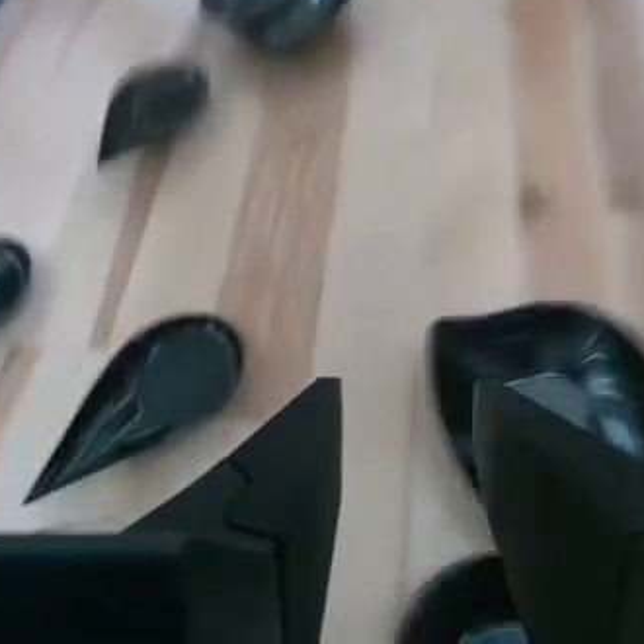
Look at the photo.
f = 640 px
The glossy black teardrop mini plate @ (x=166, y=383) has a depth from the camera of 25.1 centimeters.
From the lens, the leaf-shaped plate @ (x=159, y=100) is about 33.9 centimeters away.
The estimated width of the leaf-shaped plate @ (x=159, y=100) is 5.5 centimeters.
